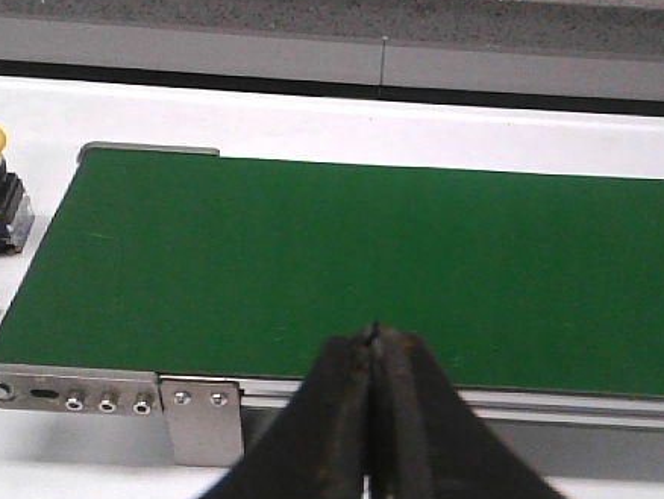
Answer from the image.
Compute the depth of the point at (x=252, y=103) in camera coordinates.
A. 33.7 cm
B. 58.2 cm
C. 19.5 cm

B. 58.2 cm

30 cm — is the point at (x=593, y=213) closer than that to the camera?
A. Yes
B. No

B. No

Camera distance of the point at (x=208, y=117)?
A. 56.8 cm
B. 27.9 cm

A. 56.8 cm

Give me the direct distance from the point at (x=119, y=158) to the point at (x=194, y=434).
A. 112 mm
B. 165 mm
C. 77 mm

B. 165 mm

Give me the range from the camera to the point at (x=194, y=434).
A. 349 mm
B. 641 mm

A. 349 mm

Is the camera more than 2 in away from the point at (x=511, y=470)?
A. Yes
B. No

A. Yes

